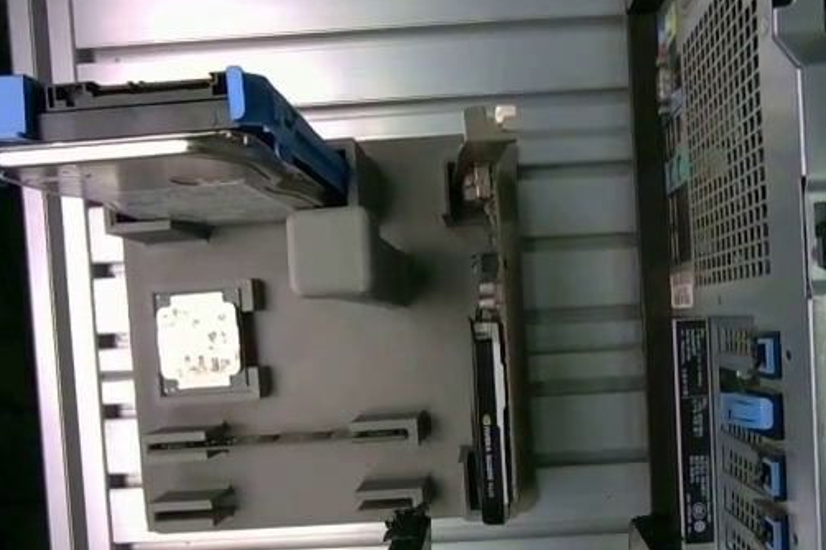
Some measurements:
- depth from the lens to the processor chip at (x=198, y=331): 342 millimeters
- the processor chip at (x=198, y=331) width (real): 44 millimeters
